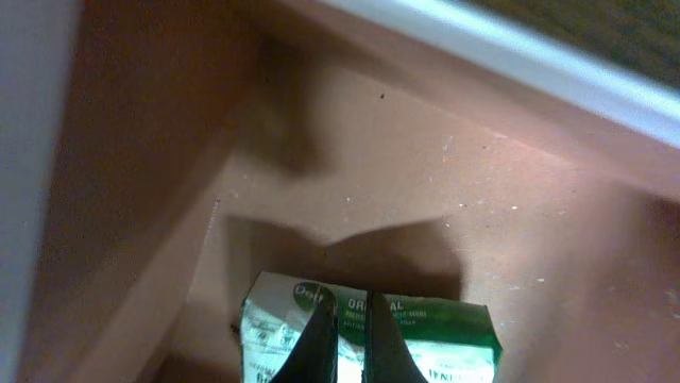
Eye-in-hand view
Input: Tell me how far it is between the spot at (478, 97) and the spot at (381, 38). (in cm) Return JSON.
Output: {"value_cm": 3.9}
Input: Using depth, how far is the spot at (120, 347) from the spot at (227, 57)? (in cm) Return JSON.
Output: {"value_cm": 9.3}
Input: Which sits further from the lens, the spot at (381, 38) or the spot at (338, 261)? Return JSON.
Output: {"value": "spot at (338, 261)"}
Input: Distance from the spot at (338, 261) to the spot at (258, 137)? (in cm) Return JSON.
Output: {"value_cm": 5.8}
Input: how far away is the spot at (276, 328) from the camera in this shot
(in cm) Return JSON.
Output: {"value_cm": 11.3}
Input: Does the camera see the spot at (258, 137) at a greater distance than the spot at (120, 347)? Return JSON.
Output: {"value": true}
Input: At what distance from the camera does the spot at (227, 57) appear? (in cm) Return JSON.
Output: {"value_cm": 10.1}
